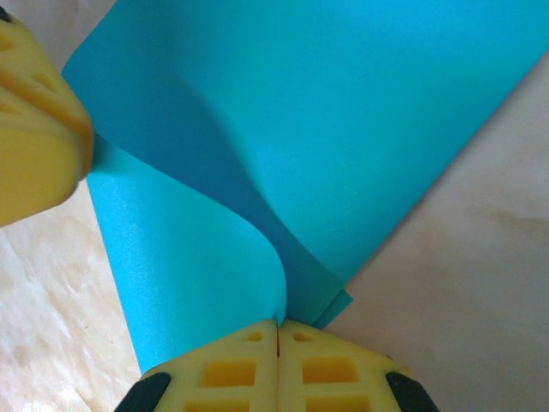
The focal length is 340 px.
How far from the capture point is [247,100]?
0.270 ft

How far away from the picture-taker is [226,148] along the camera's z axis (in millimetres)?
87

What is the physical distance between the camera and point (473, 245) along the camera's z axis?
68 mm

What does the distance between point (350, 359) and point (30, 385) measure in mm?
192

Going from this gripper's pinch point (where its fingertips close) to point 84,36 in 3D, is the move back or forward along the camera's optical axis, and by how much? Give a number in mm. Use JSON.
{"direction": "forward", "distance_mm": 18}

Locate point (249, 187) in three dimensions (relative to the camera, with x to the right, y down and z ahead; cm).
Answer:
(-0.6, -0.6, 8.6)

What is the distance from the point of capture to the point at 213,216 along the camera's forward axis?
0.09 m

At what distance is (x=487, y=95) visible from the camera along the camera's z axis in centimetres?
6.1

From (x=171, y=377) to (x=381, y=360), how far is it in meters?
0.04

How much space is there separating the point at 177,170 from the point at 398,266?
0.06 m

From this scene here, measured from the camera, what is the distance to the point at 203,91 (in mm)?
87

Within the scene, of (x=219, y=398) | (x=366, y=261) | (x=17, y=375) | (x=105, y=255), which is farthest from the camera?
(x=17, y=375)

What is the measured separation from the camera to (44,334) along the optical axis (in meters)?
0.16

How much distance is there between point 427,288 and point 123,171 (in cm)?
9.0

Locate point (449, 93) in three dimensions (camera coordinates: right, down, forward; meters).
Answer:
(0.033, -0.022, 0.063)

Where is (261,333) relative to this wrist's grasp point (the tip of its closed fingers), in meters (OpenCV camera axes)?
(-0.004, -0.006, -0.012)

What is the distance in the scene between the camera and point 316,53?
73 mm

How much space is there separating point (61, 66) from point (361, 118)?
111mm

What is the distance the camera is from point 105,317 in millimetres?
134

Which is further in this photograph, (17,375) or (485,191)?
(17,375)

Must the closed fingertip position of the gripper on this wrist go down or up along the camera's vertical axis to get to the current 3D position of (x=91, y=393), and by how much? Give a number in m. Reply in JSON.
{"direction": "down", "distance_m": 0.047}

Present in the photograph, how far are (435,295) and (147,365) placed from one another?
0.324 ft

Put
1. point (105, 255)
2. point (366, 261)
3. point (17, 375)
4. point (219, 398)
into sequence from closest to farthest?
point (219, 398)
point (366, 261)
point (105, 255)
point (17, 375)

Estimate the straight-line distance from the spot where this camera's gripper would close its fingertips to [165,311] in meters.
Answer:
0.04

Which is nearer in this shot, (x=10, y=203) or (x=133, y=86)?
(x=10, y=203)

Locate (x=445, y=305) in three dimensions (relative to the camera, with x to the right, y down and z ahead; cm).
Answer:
(3.7, 2.1, 7.2)
